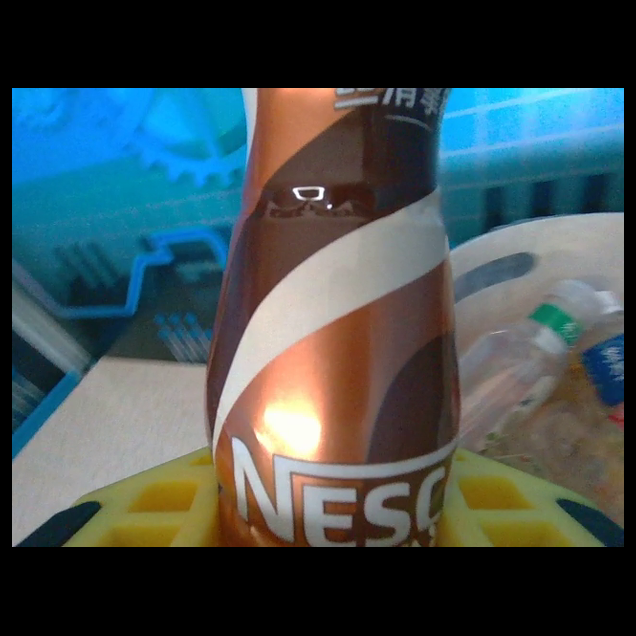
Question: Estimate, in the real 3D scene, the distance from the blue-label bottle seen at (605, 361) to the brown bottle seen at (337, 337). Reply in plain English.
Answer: Around 32.1 cm.

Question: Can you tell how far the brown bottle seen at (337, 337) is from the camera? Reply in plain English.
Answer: 5.6 cm.

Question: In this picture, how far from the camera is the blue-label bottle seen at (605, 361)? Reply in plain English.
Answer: The blue-label bottle seen at (605, 361) sits about 28.8 cm away.

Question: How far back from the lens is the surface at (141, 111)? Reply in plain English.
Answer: 41.5 cm or so.

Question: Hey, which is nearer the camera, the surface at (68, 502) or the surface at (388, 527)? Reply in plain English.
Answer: That's the surface at (388, 527).

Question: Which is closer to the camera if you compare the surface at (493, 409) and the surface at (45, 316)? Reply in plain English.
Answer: The surface at (493, 409) is closer to the camera.

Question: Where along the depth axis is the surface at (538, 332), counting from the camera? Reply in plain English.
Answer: Somewhere near 28.3 cm.

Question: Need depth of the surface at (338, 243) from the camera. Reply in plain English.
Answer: Roughly 5.7 cm.

